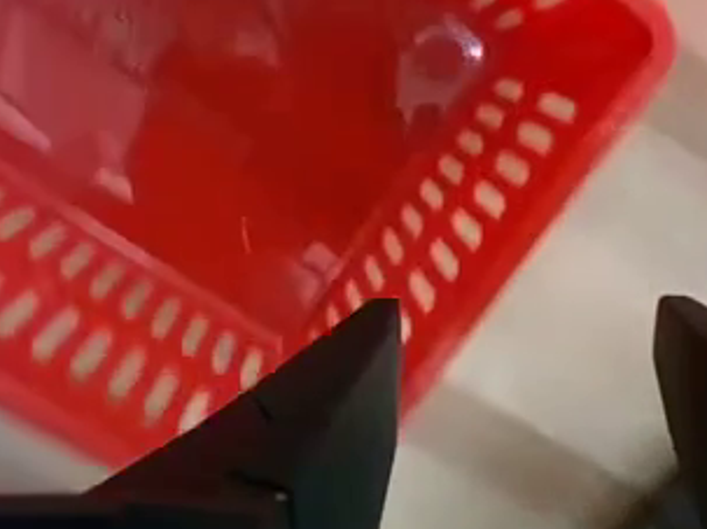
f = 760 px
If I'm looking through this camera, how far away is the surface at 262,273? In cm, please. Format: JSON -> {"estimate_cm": 19.0}
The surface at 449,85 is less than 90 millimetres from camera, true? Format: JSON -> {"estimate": false}
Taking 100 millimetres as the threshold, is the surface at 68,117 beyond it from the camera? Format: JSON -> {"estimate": true}
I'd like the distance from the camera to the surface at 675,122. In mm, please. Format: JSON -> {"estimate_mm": 183}
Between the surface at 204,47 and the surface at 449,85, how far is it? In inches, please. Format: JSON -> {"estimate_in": 2.2}
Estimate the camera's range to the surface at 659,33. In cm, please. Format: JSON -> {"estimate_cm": 13.0}
